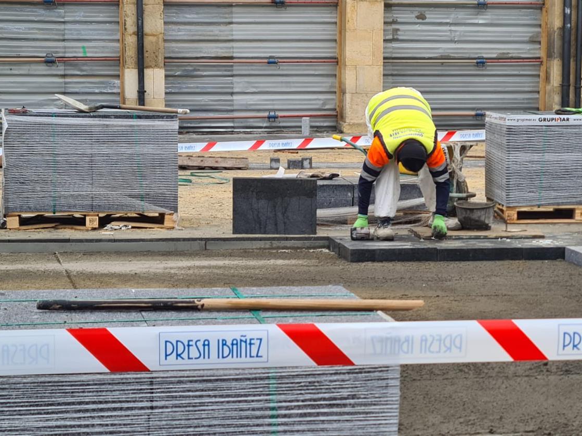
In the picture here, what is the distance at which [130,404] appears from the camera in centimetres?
467

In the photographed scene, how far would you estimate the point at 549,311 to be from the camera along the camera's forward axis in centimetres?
801

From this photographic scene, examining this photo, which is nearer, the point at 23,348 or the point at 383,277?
the point at 23,348

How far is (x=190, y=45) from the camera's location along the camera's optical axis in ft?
77.8

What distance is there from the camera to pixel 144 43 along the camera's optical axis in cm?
2302

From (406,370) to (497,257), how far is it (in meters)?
4.28

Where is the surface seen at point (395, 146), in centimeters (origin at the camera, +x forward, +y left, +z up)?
(1056, -106, 72)

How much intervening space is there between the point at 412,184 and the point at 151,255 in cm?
345

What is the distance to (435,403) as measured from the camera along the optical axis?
5924 millimetres

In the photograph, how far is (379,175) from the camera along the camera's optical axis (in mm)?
11031

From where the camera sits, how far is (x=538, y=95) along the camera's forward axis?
25562 millimetres

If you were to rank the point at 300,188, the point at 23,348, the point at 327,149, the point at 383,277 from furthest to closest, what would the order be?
the point at 327,149
the point at 300,188
the point at 383,277
the point at 23,348

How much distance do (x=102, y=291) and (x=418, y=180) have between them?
6937mm

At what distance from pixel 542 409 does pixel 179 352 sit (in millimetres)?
2403

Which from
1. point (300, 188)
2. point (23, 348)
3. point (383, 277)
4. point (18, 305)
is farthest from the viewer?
point (300, 188)

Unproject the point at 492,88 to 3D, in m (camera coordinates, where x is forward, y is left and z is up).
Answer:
(25.24, -4.88, 3.14)

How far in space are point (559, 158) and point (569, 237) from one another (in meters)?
1.38

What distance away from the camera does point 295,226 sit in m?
11.5

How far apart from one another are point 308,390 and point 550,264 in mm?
6039

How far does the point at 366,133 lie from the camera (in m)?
23.7

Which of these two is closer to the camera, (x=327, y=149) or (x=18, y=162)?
(x=18, y=162)

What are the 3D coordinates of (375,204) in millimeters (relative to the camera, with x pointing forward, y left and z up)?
(11312, -917, 144)

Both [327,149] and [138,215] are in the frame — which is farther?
[327,149]
